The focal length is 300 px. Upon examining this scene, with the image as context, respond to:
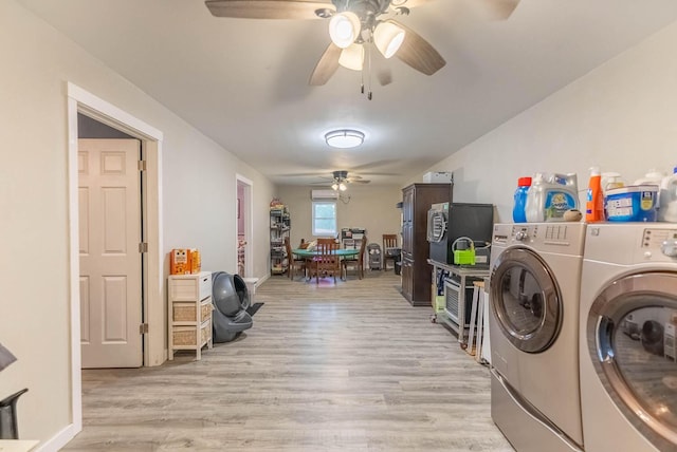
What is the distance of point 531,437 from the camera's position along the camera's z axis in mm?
1476

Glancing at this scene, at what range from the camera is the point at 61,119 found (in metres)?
1.70

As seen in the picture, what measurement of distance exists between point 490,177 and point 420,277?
1.79 metres

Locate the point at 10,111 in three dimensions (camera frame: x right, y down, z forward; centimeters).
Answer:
(-158, -55, 143)

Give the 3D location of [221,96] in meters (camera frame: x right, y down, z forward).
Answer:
(-0.98, -1.08, 2.48)

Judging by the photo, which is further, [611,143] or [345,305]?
[345,305]

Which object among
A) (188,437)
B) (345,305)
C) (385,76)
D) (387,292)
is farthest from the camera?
(387,292)

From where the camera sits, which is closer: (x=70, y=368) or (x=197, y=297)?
(x=70, y=368)

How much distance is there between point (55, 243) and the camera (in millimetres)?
1678

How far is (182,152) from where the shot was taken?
3.05 meters

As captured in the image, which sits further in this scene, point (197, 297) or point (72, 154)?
point (197, 297)

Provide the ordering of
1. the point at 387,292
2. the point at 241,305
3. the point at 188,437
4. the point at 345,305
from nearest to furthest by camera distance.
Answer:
the point at 188,437 → the point at 241,305 → the point at 345,305 → the point at 387,292

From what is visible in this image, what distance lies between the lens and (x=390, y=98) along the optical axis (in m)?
2.55

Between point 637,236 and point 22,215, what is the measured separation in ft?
8.65

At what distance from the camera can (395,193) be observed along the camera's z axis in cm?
846

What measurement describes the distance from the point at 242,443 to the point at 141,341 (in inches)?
58.5

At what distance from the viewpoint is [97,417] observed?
1.93 metres

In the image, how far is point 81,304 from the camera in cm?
252

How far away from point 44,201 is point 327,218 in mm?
6960

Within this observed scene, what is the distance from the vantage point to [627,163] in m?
1.89

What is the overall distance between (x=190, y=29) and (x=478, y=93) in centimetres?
212

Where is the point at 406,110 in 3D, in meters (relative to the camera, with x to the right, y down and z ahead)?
(0.64, -1.09, 2.80)

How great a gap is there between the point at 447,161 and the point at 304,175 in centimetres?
306
